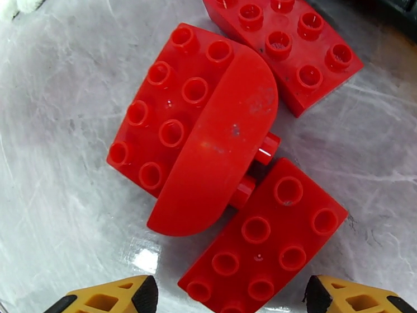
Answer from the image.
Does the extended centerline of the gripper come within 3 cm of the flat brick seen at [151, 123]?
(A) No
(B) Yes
A
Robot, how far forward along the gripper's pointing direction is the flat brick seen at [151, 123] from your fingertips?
2.0 cm
